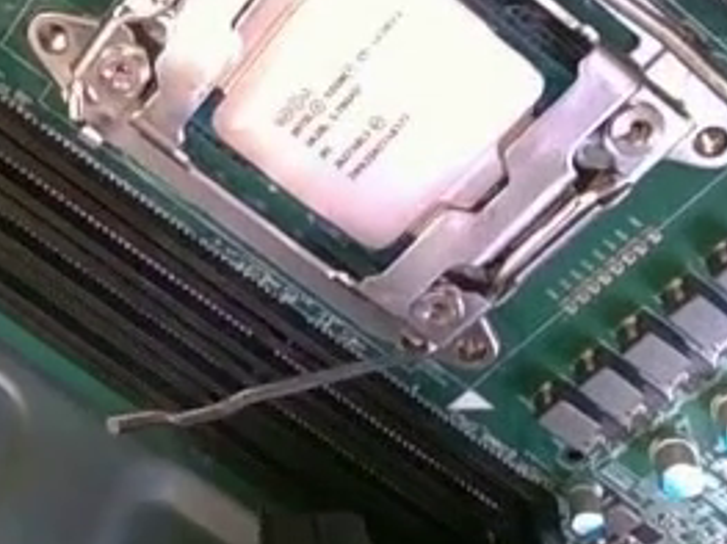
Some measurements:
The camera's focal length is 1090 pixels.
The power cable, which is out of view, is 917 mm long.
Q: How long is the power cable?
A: The power cable is 917 mm long.
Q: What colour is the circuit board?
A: Green
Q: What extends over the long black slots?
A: A thin metal lever extends over the long black slots.
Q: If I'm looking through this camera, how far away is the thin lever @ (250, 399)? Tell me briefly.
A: It's about 213 mm away.
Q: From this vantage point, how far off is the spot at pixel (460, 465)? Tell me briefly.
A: It's roughly 220 mm from the lens.
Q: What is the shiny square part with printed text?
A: Processor
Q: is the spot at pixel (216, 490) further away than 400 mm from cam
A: nope
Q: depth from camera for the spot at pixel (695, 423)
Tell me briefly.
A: Roughly 212 mm.
